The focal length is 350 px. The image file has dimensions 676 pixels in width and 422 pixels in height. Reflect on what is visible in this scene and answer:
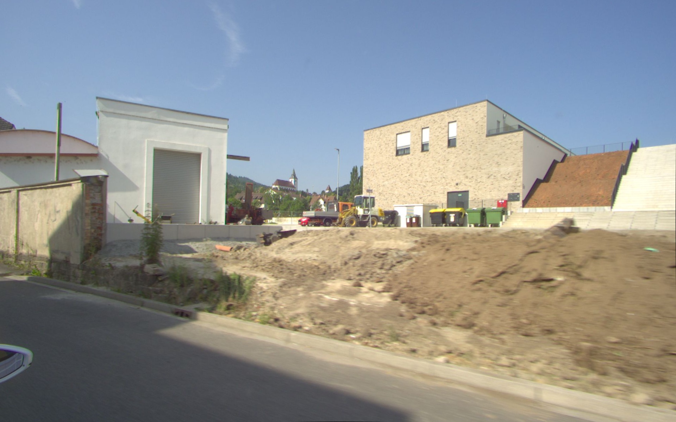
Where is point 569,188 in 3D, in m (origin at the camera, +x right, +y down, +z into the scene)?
(19.38, -2.35, 28.94)

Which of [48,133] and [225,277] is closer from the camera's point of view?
[225,277]

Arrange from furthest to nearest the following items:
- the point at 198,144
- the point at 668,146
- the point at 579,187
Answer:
the point at 668,146 → the point at 579,187 → the point at 198,144

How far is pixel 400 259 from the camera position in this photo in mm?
7701

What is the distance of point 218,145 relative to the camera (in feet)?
64.0

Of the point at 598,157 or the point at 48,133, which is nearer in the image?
the point at 48,133

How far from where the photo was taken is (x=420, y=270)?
6.84 meters

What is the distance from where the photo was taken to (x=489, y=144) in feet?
102

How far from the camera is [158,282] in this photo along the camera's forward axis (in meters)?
7.08

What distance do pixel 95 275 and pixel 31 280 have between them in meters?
2.39

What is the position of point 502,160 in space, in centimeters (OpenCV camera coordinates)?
(1430, -483, 3021)

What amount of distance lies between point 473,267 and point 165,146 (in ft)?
56.7

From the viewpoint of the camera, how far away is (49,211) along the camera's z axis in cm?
991

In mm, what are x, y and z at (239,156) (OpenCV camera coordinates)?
(-6639, -3934, 23241)

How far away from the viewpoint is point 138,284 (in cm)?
716

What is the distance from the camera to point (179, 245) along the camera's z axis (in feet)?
34.2

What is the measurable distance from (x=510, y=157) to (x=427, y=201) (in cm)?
879

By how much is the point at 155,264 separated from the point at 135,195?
1224 centimetres

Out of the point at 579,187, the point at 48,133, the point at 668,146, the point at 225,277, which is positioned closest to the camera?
the point at 225,277

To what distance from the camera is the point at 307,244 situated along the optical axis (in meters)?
9.94

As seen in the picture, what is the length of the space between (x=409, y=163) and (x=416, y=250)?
101 feet

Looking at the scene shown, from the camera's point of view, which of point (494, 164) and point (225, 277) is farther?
point (494, 164)

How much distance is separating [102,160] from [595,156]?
42.2 m
